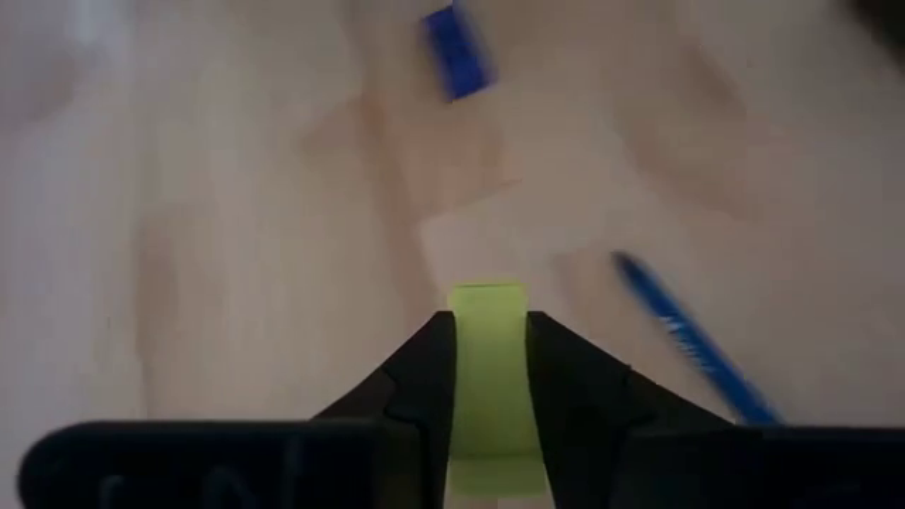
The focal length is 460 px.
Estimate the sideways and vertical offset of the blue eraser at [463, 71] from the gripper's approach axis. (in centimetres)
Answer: 0.7 centimetres left, 6.5 centimetres up.
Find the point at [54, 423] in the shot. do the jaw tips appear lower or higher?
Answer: Higher.
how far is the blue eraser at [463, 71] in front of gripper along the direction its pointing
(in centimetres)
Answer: 13.0 centimetres.
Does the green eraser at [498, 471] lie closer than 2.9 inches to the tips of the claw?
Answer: Yes.
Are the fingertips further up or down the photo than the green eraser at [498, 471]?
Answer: Up.
